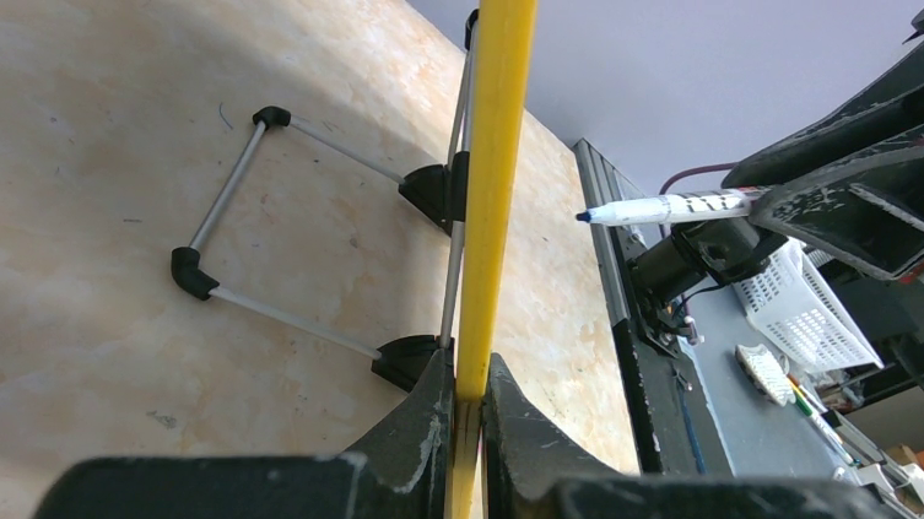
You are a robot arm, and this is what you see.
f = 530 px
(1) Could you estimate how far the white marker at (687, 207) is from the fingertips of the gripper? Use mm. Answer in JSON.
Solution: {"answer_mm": 95}
